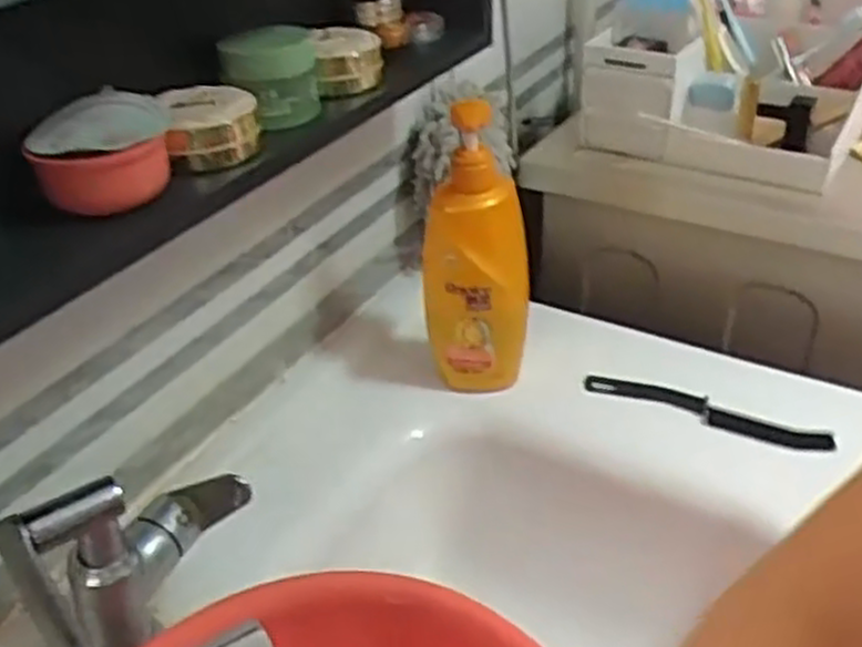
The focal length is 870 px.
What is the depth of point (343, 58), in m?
0.596
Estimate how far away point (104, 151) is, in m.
0.457
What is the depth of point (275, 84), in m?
0.537
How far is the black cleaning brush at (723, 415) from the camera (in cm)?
75.6
